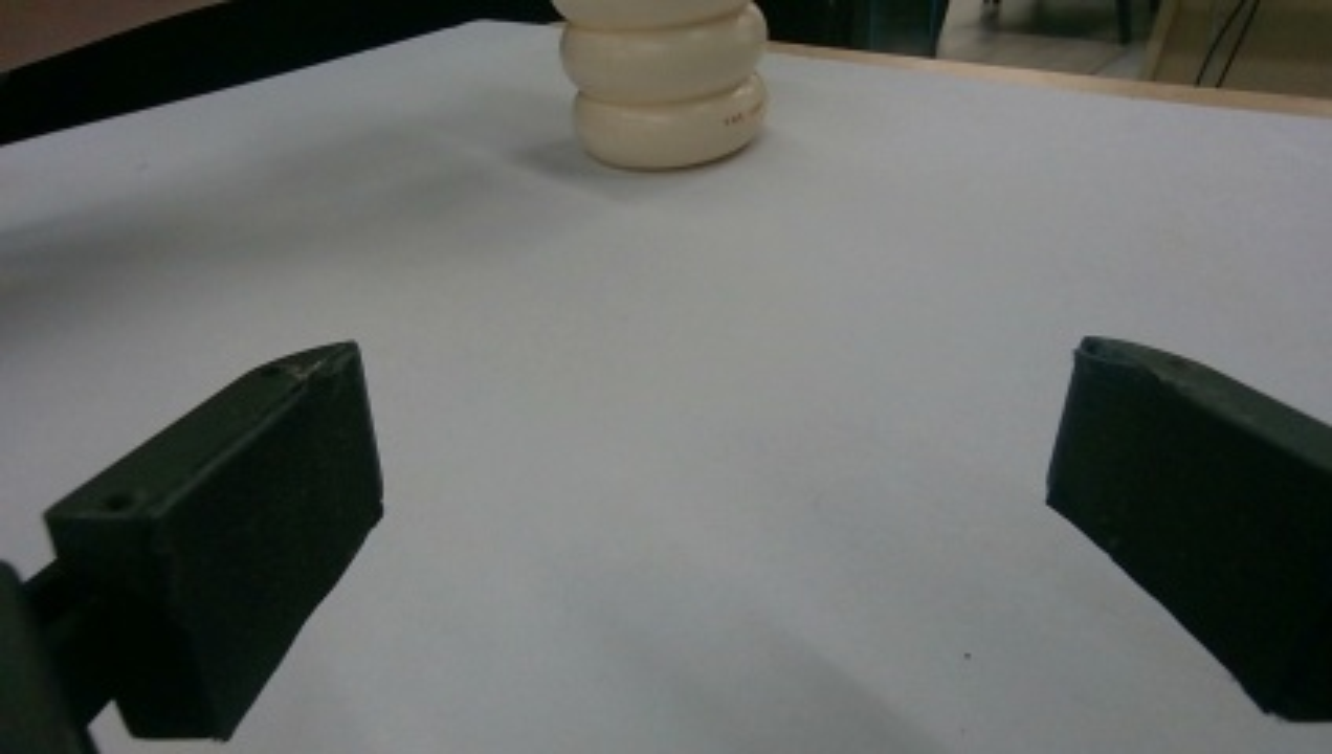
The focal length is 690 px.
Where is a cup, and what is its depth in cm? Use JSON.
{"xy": [667, 80], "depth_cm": 30.9}
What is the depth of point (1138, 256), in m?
0.24
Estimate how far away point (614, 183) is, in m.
0.33
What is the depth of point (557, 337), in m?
0.23
